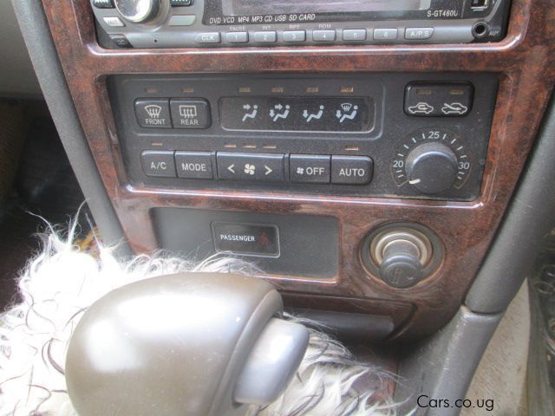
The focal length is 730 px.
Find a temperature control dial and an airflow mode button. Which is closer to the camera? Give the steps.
Temperature control dial: pixel (431, 161), depth ≈ 30.9 cm
Airflow mode button: pixel (194, 165), depth ≈ 34.3 cm
Compare the depths: 30.9 < 34.3
Closer: temperature control dial
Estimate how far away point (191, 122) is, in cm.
33.4
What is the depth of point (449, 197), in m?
0.326
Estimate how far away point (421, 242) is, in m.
0.340
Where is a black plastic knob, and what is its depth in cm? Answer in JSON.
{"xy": [432, 168], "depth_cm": 30.9}
